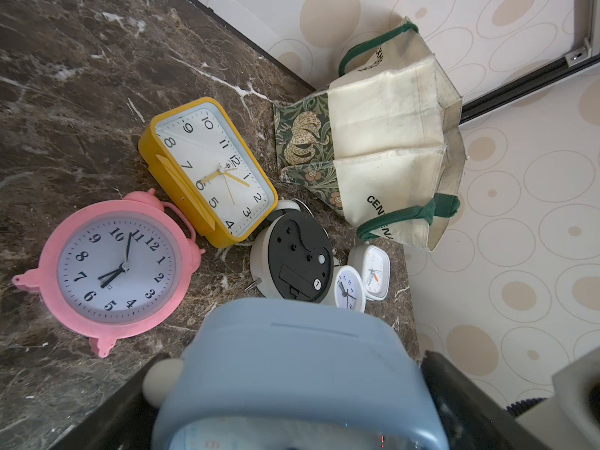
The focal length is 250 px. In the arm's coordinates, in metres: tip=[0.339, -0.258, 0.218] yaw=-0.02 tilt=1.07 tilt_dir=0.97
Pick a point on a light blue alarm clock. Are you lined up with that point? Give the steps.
Light blue alarm clock: pixel (275, 399)
Spot straight below the gripper: (138, 341)
Gap right in the image ~ -0.026 m (measured in the arm's xy plane; from this camera angle, the point appears right of the landing spot)
Gap up in the image ~ -0.003 m
Image right, in the arm's axes = (cos(yaw), sin(yaw)) = (cos(-0.02), sin(-0.02)) = (1.000, -0.020)
Image up, in the arm's axes = (-sin(yaw), cos(yaw)) = (0.020, 1.000)
Move = gap right * image right + gap up * image up = -0.026 * (1.000, -0.020) + (-0.003) * (0.020, 1.000) = (-0.026, -0.002) m
Goal = tip + move = (0.339, -0.258) + (-0.026, -0.002) = (0.313, -0.260) m
Length of the move = sqrt((-0.026)**2 + (-0.002)**2) = 0.026 m
Lined up (within 0.02 m)? 0.026 >= 0.02, so no
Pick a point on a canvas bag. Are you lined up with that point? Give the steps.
Canvas bag: pixel (370, 146)
Spot straight below the gripper: (138, 341)
Gap right in the image ~ 0.212 m
Gap up in the image ~ 0.235 m
Image right, in the arm's axes = (cos(yaw), sin(yaw)) = (cos(-0.02), sin(-0.02)) = (1.000, -0.020)
Image up, in the arm's axes = (-sin(yaw), cos(yaw)) = (0.020, 1.000)
Move = gap right * image right + gap up * image up = 0.212 * (1.000, -0.020) + 0.235 * (0.020, 1.000) = (0.217, 0.231) m
Goal = tip + move = (0.339, -0.258) + (0.217, 0.231) = (0.556, -0.027) m
Length of the move = sqrt(0.217**2 + 0.231**2) = 0.317 m
Lined up (within 0.02 m)? 0.317 >= 0.02, so no
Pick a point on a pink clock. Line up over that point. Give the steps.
Pink clock: pixel (120, 258)
Spot straight below the gripper: (138, 341)
Gap right in the image ~ -0.032 m
Gap up in the image ~ 0.062 m
Image right, in the arm's axes = (cos(yaw), sin(yaw)) = (cos(-0.02), sin(-0.02)) = (1.000, -0.020)
Image up, in the arm's axes = (-sin(yaw), cos(yaw)) = (0.020, 1.000)
Move = gap right * image right + gap up * image up = -0.032 * (1.000, -0.020) + 0.062 * (0.020, 1.000) = (-0.031, 0.063) m
Goal = tip + move = (0.339, -0.258) + (-0.031, 0.063) = (0.308, -0.195) m
Length of the move = sqrt((-0.031)**2 + 0.063**2) = 0.070 m
Lined up to begin with (within 0.02 m)? 0.070 >= 0.02, so no
